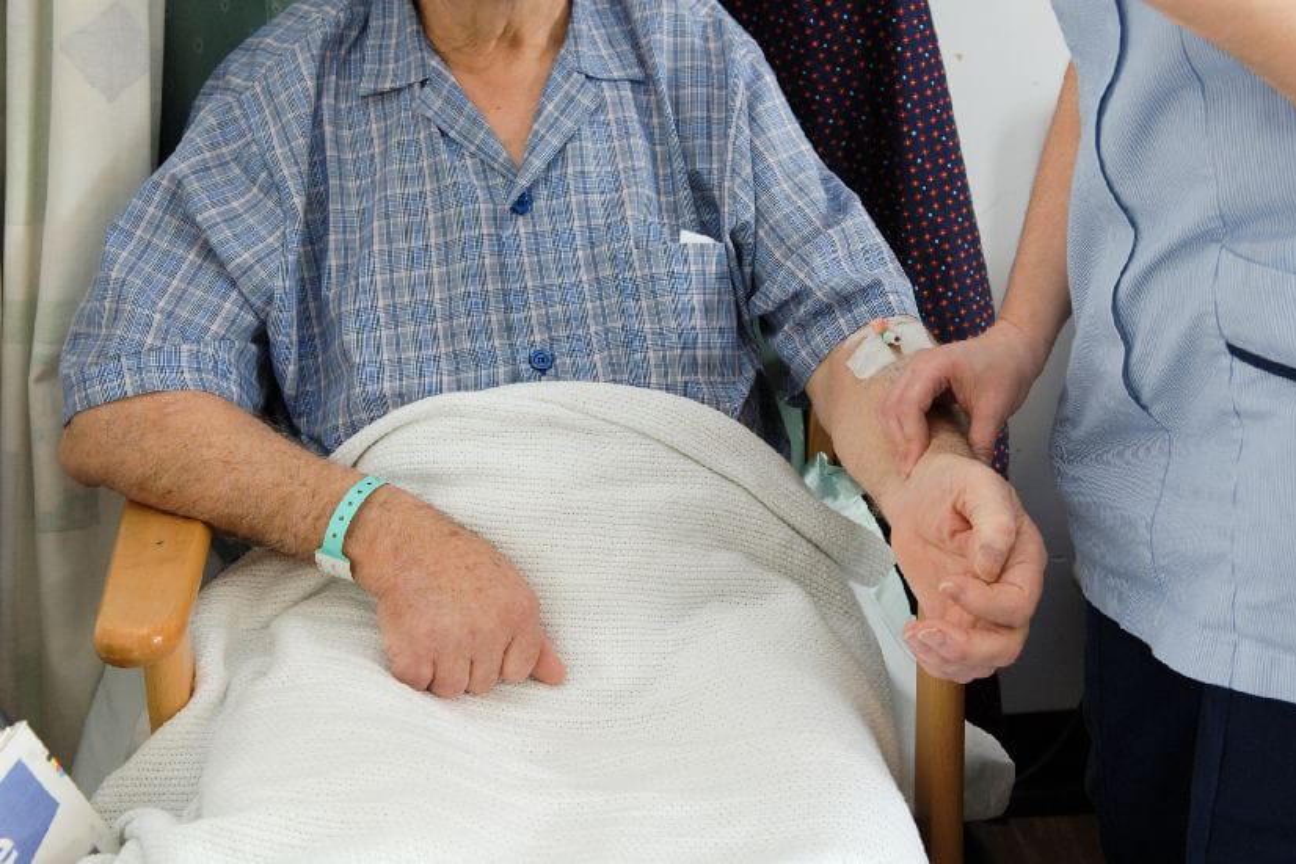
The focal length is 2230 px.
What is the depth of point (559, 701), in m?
1.670
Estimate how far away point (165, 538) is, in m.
1.714
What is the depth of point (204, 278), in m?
1.845
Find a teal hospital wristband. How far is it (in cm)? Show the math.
Pixel: (341, 529)
Edge pixels: (325, 573), (366, 477)
Size in the image = √((366 − 325)² + (573 − 477)²) = 104 px
Actual size ≈ 8.0 cm
Depth = focal length × actual size ÷ size in the image = 2230 × 8.0 ÷ 104 = 171.5 cm
